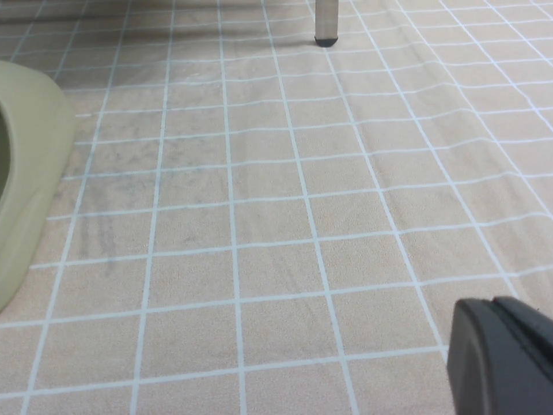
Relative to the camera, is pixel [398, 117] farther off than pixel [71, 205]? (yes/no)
Yes

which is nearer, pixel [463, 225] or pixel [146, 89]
pixel [463, 225]

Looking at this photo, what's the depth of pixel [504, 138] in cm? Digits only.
38.8

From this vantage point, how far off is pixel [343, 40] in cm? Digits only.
52.0

